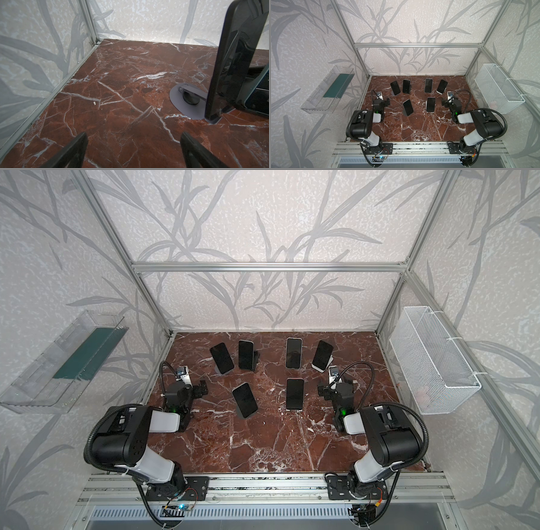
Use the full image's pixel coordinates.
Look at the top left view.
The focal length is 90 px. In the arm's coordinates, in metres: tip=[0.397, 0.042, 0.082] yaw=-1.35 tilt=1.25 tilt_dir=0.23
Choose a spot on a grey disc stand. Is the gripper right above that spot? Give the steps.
Grey disc stand: at (181, 107)
Where the gripper would land: (134, 154)
Error right in the picture ≈ 0.097 m
Error up in the picture ≈ 0.071 m
Picture right, in the arm's axes = (cos(yaw), sin(yaw)) = (cos(-1.35), sin(-1.35)) = (0.219, -0.976)
Picture up, in the arm's axes = (-sin(yaw), cos(yaw)) = (0.976, 0.219)
Move = error right × picture right + error up × picture up = 0.097 × (0.219, -0.976) + 0.071 × (0.976, 0.219) = (0.091, -0.079) m
New position = tip + move = (0.397, 0.042) + (0.091, -0.079) = (0.488, -0.037) m
Length of the move = √(0.091² + (-0.079)²) = 0.121 m
Lined up (within 0.02 m)? 0.121 ≥ 0.02, so no
